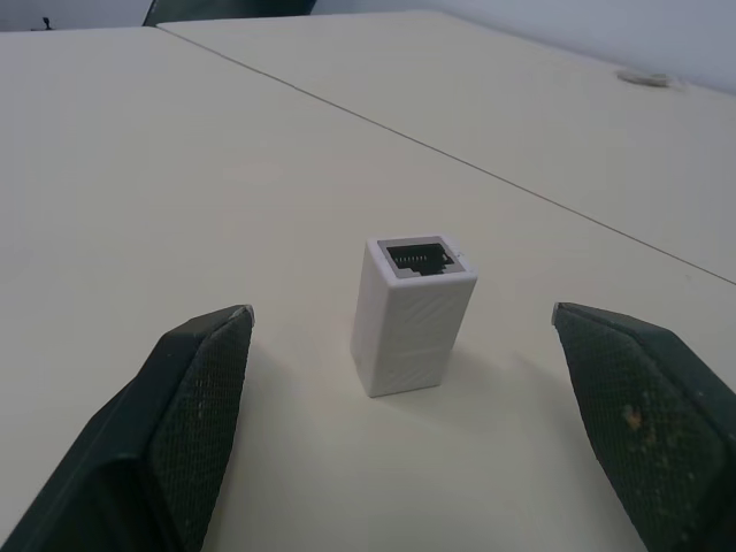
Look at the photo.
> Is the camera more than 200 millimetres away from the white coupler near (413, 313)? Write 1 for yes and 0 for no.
0
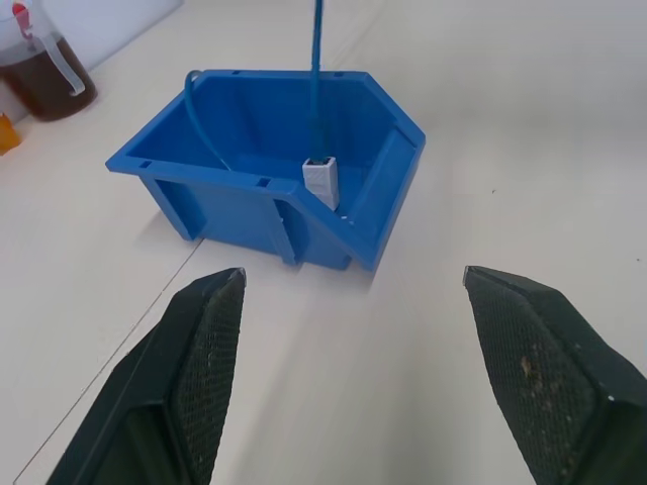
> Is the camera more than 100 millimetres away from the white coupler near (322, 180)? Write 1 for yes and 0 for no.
1
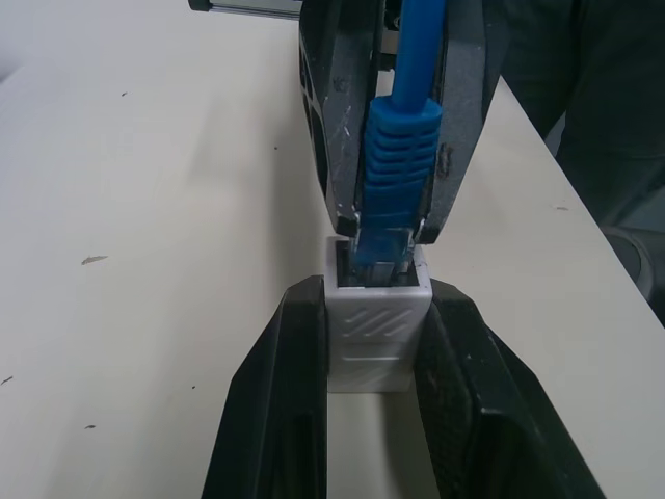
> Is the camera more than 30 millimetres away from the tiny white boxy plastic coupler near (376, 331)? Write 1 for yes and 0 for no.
1
